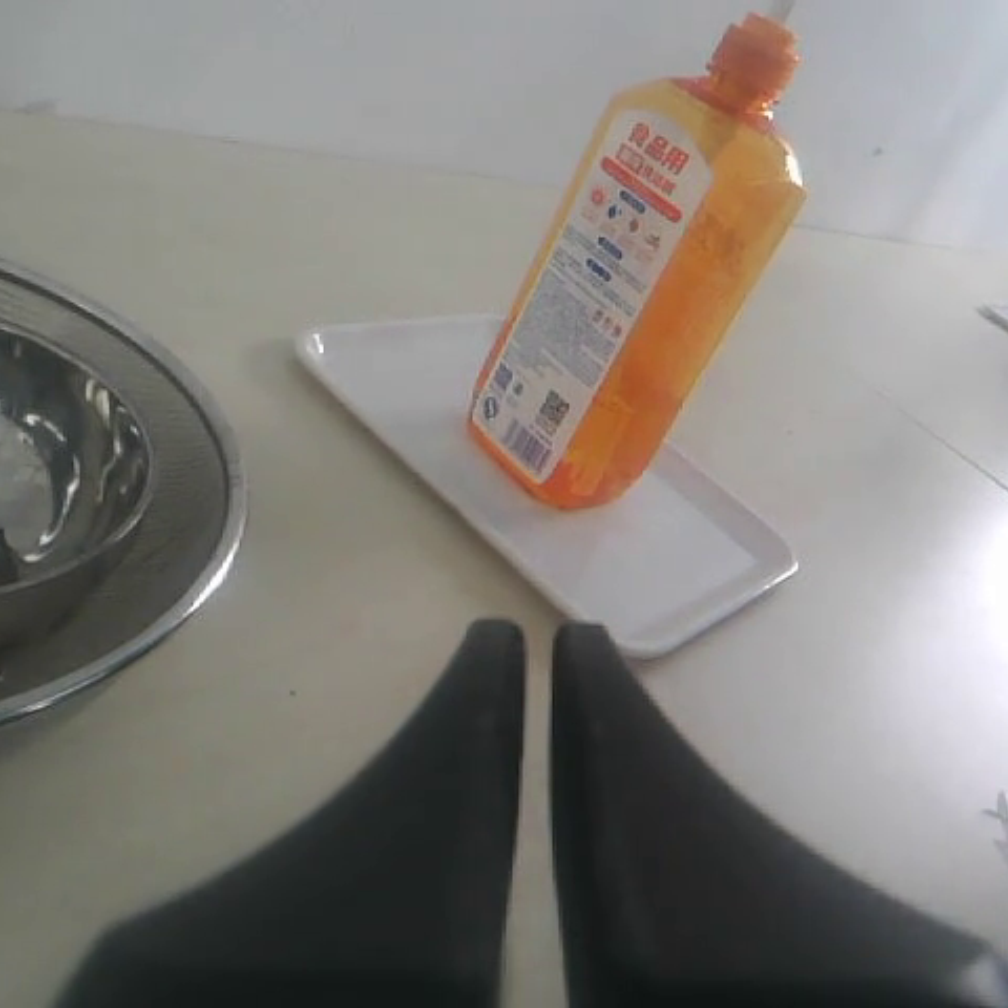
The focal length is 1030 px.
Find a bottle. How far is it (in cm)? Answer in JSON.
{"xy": [681, 198], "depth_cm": 39.0}
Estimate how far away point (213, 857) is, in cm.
29.4
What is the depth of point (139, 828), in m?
0.292
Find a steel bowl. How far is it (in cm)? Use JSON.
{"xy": [19, 463], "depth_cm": 30.1}
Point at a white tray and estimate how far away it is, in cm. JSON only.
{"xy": [654, 565], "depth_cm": 51.0}
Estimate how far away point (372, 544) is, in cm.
43.4
